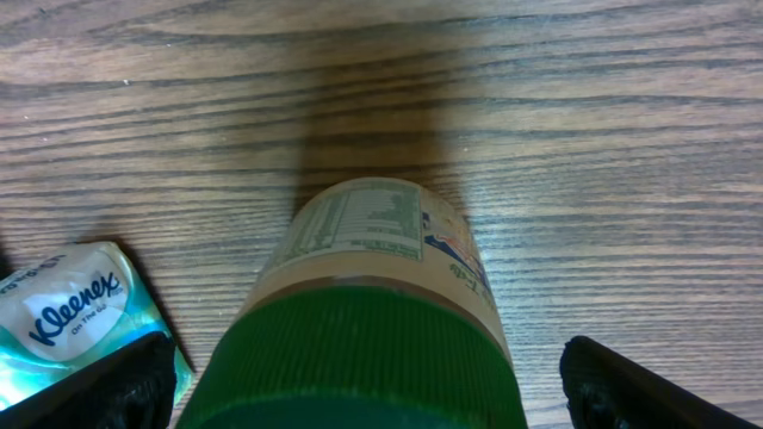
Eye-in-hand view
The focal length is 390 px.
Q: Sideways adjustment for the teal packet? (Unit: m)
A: left by 0.096 metres
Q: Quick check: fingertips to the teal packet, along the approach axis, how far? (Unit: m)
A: around 0.026 metres
